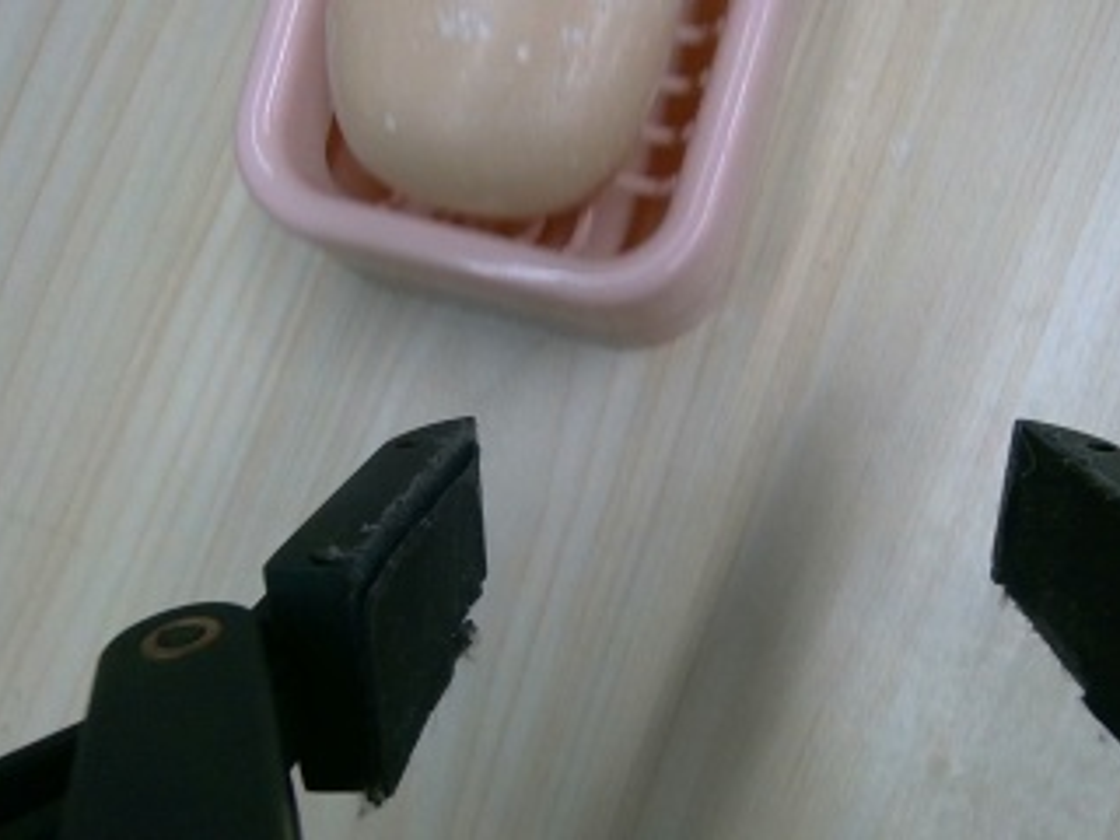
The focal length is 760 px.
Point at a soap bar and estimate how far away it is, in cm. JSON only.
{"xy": [491, 92], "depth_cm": 11.3}
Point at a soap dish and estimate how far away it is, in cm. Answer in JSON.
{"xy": [610, 271], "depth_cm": 12.1}
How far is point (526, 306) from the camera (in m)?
0.139
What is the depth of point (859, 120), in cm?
15.1
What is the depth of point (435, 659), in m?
0.082
